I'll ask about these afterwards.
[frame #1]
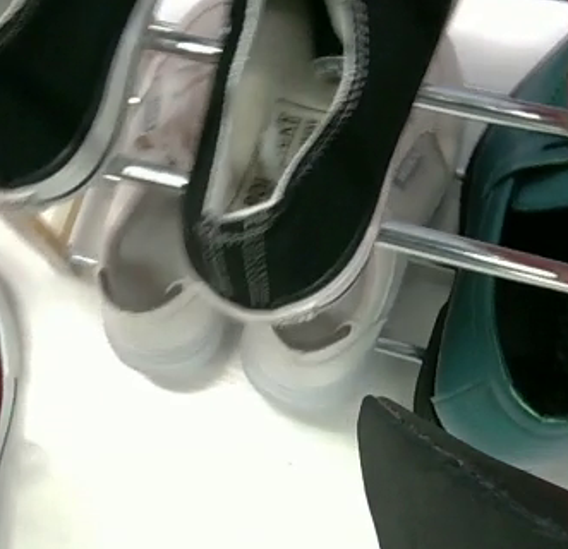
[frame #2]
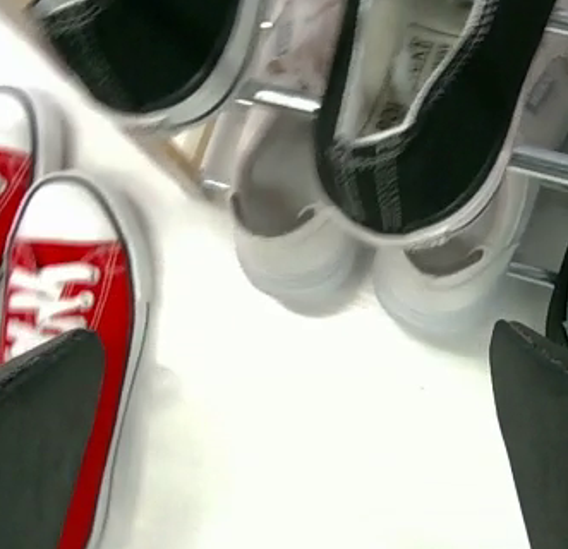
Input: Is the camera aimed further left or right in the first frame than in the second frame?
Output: right
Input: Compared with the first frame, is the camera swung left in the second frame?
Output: yes
